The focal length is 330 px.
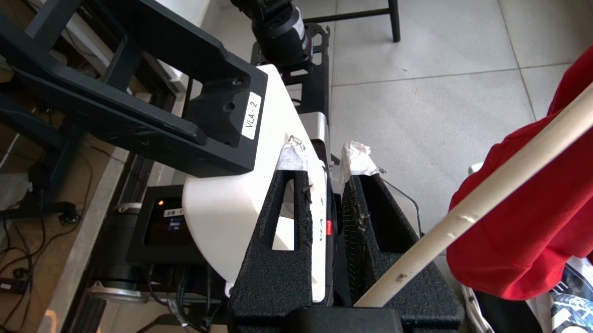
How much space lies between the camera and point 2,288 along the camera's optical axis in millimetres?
1077

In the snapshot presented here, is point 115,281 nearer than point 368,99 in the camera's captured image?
Yes

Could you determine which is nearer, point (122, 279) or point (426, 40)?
point (122, 279)

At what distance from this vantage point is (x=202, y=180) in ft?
0.785

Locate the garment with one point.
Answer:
(550, 223)

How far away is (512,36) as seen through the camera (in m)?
1.119

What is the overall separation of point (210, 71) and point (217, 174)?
86 mm

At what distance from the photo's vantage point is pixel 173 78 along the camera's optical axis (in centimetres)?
133.0

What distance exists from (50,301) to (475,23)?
1.732 m

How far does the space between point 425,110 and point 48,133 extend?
4.330 feet

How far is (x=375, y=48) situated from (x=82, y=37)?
108.7 cm

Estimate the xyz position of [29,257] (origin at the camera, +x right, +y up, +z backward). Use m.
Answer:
(-0.917, -0.315, -1.114)

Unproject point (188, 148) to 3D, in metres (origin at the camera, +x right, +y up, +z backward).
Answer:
(-0.069, 0.012, -0.209)

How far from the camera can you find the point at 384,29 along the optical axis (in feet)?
4.253

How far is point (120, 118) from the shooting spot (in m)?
0.184

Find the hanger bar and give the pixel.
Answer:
(496,192)

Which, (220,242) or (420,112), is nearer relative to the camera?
(220,242)

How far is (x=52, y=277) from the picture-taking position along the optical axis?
3.453 ft

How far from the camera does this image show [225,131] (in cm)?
23.7
